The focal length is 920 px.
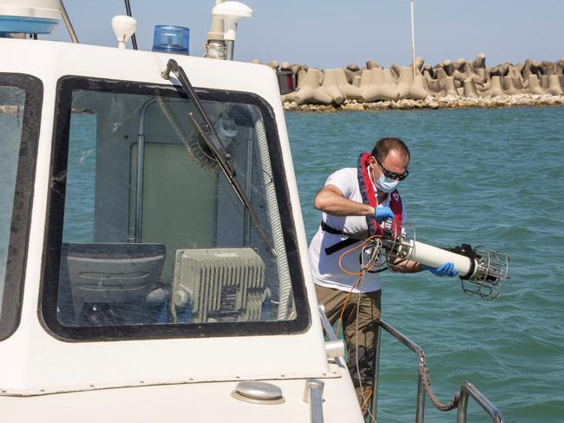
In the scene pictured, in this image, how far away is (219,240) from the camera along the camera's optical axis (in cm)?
315

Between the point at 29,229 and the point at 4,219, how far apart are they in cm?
10

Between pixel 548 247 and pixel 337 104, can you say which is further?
pixel 337 104

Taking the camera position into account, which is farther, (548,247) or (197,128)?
(548,247)

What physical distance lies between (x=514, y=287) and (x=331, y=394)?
935cm

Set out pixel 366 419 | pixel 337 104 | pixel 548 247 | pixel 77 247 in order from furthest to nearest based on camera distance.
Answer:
1. pixel 337 104
2. pixel 548 247
3. pixel 366 419
4. pixel 77 247

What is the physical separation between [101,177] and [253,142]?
0.54 metres

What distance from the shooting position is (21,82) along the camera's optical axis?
114 inches

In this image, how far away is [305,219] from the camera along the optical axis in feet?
49.7

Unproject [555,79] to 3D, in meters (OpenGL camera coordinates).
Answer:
(21.10, 10.16, -71.12)

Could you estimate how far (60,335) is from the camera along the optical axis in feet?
8.75

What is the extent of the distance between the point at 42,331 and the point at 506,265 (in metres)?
2.52

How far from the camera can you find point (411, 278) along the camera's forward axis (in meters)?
12.0

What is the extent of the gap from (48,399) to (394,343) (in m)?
7.12

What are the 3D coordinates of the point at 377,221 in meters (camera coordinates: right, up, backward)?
(0.48, -0.05, -4.70)

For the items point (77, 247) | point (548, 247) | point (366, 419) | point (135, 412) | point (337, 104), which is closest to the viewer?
point (135, 412)

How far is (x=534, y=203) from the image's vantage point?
59.6 feet

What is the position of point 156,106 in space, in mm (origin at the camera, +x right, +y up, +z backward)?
(-421, 353, -3102)

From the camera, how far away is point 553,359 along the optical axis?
916 centimetres

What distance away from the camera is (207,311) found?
2.94m

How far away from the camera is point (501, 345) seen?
955 cm

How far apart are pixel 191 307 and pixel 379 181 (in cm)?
224

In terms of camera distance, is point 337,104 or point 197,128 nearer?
point 197,128
